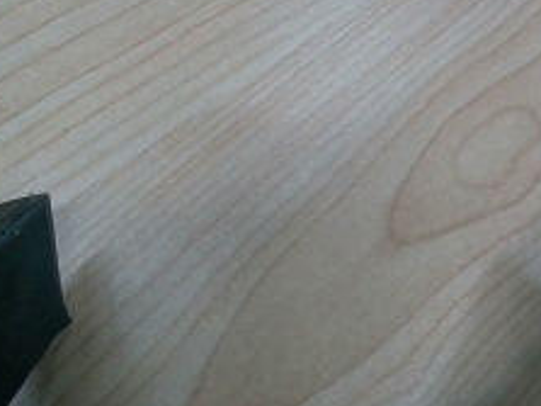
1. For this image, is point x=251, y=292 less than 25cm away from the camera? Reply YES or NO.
YES
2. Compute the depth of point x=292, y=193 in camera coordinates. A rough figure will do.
0.11m
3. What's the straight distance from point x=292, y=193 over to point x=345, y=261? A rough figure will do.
0.02m
